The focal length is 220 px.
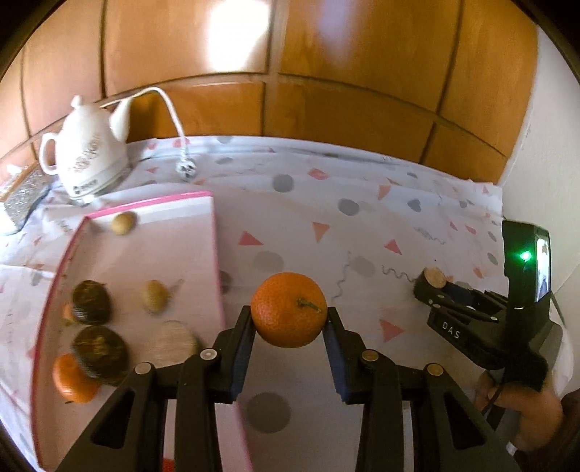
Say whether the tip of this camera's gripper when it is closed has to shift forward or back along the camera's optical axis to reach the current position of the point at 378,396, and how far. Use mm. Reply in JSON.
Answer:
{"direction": "back", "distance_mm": 78}

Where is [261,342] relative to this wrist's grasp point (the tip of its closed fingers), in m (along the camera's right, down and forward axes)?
(-0.020, 0.035, 0.032)

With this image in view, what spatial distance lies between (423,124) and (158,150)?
1.908 ft

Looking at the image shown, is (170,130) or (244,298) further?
(170,130)

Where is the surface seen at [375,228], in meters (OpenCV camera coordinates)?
(0.118, -0.032, 0.286)

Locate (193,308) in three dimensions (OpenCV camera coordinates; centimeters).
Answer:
(-7.9, 4.7, 17.1)

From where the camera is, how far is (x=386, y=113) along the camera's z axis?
1.223ft

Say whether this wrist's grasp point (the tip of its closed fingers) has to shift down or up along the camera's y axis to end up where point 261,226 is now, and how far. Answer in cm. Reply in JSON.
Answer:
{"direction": "up", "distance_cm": 6.6}

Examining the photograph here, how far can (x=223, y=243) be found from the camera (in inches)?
9.00

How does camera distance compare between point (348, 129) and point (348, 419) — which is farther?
point (348, 129)

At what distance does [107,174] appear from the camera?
10.77 inches

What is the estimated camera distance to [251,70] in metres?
0.307

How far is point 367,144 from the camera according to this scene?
428mm

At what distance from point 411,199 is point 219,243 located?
32.0 cm

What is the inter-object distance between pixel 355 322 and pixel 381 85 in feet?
1.451

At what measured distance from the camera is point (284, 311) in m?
0.099

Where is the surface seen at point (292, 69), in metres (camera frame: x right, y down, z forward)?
(0.008, -0.340, 0.311)

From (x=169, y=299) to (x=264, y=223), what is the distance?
0.452 feet

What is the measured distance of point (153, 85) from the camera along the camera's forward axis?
291mm

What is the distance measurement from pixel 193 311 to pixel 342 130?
0.431 metres

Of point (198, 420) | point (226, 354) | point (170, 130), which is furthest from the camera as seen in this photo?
point (170, 130)

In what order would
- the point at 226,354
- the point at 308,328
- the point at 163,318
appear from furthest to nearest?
the point at 163,318
the point at 308,328
the point at 226,354

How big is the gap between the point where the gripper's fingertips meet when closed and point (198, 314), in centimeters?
8.4

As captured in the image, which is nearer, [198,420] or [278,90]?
[198,420]

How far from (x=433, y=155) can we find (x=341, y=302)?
490mm

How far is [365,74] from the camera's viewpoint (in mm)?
312

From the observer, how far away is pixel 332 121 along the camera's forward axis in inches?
15.45
